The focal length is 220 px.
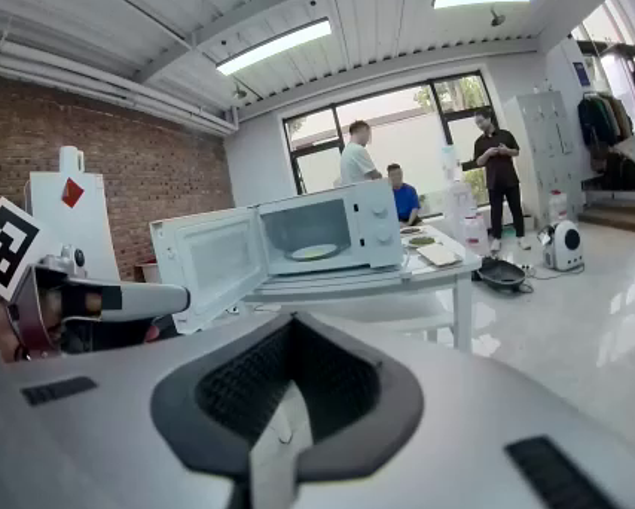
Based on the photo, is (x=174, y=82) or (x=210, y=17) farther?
(x=174, y=82)

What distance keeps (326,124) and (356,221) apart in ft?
10.23

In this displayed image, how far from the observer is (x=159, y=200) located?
209.9 centimetres

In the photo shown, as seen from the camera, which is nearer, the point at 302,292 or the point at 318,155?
the point at 302,292

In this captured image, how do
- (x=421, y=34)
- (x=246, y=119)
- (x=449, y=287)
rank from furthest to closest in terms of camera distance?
1. (x=246, y=119)
2. (x=421, y=34)
3. (x=449, y=287)

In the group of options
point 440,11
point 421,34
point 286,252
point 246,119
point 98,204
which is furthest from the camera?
point 246,119

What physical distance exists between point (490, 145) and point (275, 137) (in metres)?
2.84

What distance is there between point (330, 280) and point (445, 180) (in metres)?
2.57

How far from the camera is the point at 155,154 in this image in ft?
6.54

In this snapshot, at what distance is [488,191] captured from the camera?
2025mm

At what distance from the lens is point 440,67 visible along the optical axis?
2.28m

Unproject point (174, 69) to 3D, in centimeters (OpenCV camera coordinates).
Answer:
(-151.5, -188.9, 155.8)

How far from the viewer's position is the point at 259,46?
1.32 meters

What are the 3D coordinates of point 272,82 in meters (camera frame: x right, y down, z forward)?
(-0.591, -2.338, 2.454)

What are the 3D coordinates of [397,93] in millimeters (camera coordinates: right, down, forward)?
(1270, -2325, 2707)

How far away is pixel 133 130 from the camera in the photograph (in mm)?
1674

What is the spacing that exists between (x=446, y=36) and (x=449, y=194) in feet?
6.90

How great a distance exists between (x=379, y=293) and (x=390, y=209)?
0.21 metres

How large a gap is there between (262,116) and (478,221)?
326.4 centimetres

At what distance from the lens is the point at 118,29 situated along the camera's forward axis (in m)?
0.80

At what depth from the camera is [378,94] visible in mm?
2773

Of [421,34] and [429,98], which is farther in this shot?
[429,98]

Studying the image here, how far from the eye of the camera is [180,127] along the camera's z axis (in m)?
2.32
